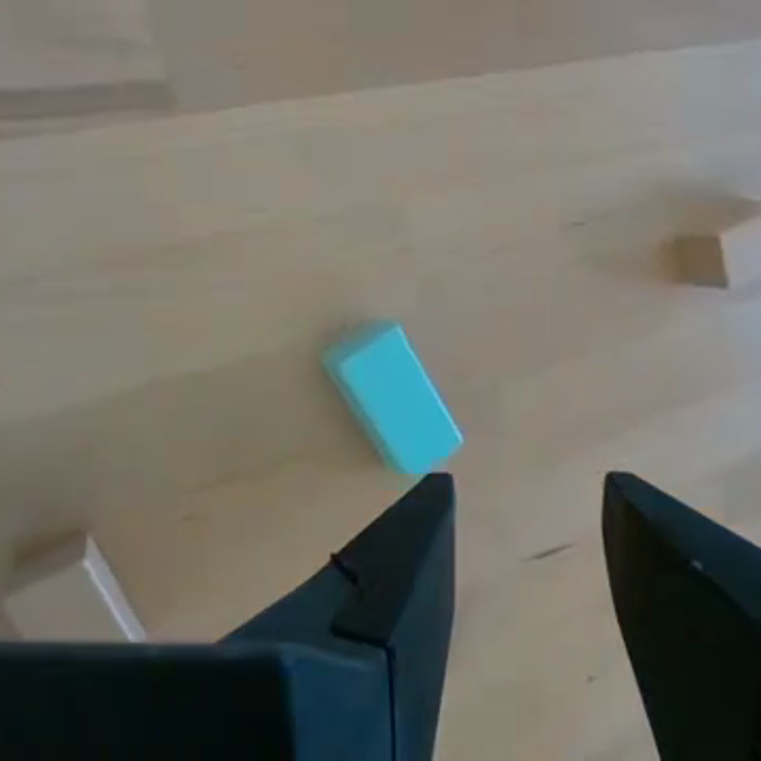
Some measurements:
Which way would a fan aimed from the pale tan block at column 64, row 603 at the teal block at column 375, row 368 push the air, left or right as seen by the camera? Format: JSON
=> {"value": "right"}
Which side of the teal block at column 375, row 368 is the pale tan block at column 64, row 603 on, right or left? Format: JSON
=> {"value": "left"}
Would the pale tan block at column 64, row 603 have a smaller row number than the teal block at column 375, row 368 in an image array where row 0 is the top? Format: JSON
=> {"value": "no"}
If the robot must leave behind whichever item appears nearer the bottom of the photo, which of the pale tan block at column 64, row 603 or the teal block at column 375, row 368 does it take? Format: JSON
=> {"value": "the teal block"}
